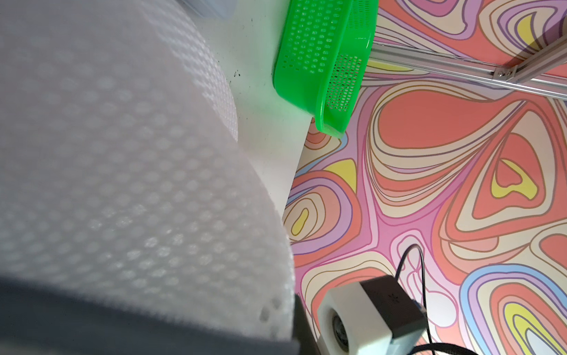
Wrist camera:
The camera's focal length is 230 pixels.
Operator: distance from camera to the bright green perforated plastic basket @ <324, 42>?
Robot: Estimated at 12.1 in.
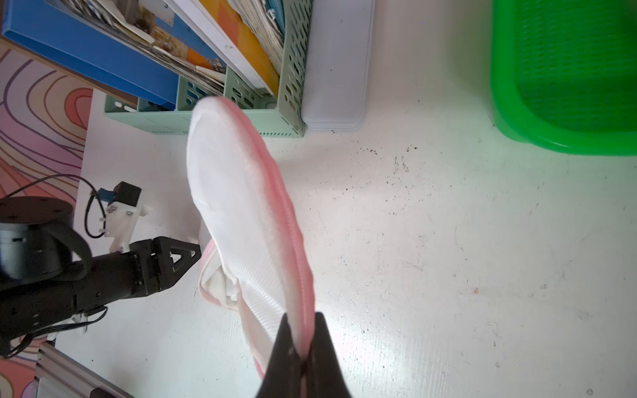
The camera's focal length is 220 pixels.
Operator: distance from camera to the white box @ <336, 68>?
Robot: Estimated at 12.2 in.
